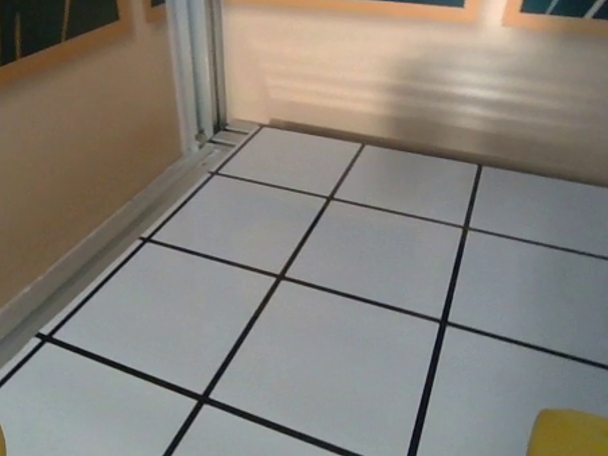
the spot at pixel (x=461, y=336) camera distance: 29.9 cm
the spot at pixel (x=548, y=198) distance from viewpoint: 41.9 cm
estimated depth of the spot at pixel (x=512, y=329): 30.5 cm
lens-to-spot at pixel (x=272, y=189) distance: 41.9 cm
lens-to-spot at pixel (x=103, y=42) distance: 40.7 cm
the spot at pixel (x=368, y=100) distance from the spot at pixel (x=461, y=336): 27.3 cm
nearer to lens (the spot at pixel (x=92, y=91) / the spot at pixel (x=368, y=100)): the spot at pixel (x=92, y=91)
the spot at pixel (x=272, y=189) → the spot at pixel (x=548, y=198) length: 20.8 cm
